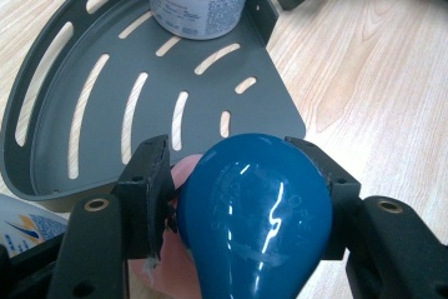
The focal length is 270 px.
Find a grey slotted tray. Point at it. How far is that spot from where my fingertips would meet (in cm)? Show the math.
Where the fingertips would meet: pixel (224, 168), depth ≈ 11.4 cm
Grey slotted tray: pixel (34, 169), depth ≈ 20.1 cm
Forward = object depth - fingertip depth = 20.1 - 11.4 = 8.7 cm
Right of the fingertips ≈ -13.4 cm
Down from the fingertips ≈ 0.7 cm
Distance = √(forward² + right² + down²) = √(8.7² + (-13.4)² + 0.7²) = 16.0 cm
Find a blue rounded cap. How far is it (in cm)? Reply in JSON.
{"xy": [255, 209], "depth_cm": 7.1}
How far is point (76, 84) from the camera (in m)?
0.231
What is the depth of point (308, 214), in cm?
7.2
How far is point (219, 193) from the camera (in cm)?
7.6
